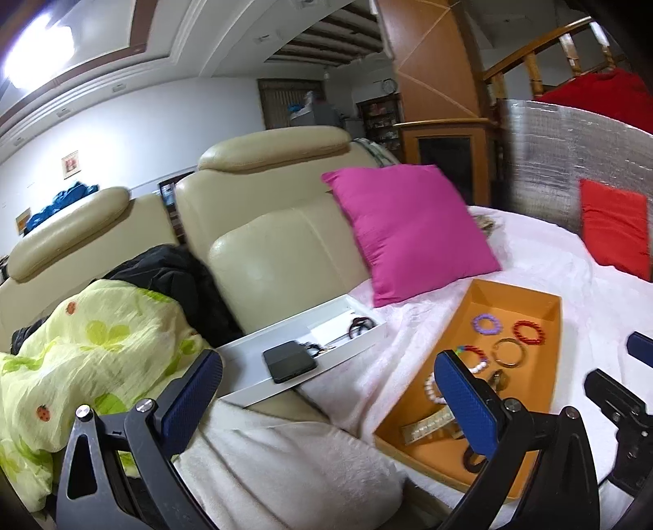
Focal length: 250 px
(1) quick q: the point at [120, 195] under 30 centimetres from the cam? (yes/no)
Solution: no
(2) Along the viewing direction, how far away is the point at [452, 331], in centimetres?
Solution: about 38.7 centimetres
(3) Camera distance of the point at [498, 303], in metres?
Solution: about 0.418 metres
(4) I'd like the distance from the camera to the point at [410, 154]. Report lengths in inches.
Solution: about 41.0 inches
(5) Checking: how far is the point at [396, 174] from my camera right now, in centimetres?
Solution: about 58.7 centimetres
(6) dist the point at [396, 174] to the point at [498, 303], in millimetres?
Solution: about 399 millimetres
